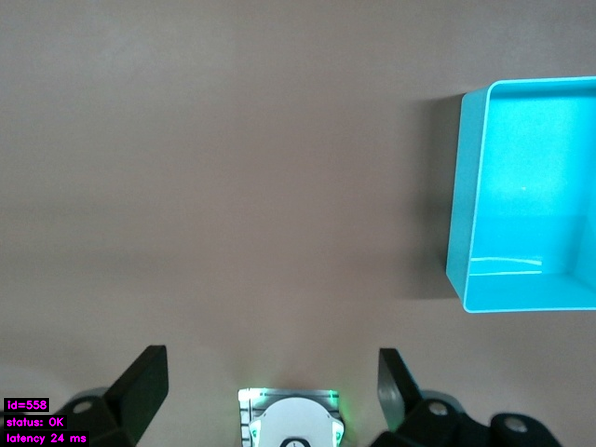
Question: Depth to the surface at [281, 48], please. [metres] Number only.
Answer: 0.518

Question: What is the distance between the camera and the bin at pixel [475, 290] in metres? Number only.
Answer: 0.592

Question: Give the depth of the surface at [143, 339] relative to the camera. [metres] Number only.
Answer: 0.675

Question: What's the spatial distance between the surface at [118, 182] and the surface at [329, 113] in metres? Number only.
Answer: 0.355

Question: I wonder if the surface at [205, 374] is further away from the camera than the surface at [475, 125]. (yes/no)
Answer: yes

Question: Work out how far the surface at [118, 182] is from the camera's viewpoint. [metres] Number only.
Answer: 0.582

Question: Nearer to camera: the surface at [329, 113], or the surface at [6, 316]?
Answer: surface at [329, 113]

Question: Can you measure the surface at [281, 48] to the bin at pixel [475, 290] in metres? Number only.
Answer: 0.486

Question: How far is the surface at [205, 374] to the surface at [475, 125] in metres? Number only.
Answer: 0.639

